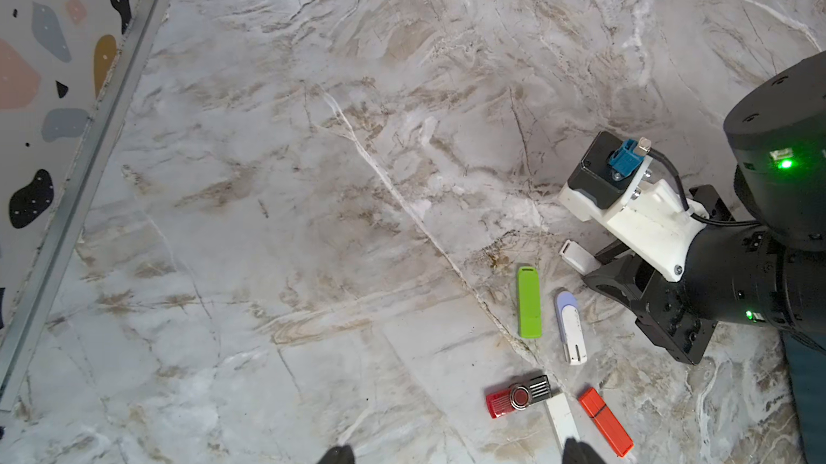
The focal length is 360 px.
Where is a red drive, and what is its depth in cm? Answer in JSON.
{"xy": [533, 391], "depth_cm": 29.5}
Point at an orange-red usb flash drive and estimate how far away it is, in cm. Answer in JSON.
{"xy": [590, 400], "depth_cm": 30.4}
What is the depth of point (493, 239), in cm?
32.7
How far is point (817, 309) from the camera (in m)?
0.168
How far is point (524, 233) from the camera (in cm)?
33.3
